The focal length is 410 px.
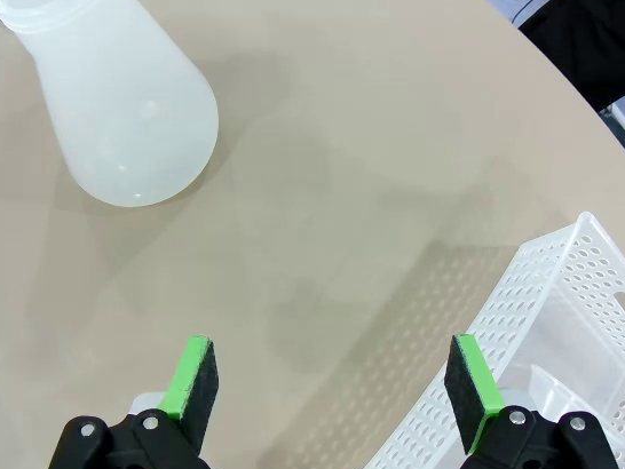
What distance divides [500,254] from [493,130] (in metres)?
0.101

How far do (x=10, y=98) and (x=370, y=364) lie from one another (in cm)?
32.8

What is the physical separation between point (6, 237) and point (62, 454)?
22.1 cm

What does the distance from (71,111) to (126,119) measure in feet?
0.088

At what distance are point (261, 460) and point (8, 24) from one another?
10.62 inches

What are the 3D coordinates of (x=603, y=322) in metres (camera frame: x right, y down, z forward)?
(0.247, 0.075, 0.288)

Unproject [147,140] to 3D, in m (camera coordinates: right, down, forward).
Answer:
(-0.084, -0.048, 0.196)

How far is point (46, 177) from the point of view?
244mm

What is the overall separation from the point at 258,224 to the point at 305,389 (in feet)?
0.363

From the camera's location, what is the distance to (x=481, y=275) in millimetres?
289

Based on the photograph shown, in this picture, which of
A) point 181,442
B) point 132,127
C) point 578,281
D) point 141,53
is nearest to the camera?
point 181,442

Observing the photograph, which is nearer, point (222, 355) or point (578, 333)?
point (222, 355)

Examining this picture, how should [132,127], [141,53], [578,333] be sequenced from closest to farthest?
[141,53], [132,127], [578,333]

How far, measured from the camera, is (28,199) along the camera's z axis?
0.240 m

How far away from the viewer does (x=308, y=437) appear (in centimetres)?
25.2

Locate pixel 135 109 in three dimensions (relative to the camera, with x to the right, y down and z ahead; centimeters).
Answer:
(-8.1, -5.7, 17.3)

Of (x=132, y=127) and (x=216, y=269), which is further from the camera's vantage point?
(x=216, y=269)

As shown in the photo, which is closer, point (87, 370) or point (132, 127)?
point (132, 127)

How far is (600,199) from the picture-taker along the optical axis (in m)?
0.326

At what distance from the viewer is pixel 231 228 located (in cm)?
26.3

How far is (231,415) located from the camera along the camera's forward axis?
9.68 inches

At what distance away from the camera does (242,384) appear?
250 mm

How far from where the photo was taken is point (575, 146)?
12.92 inches
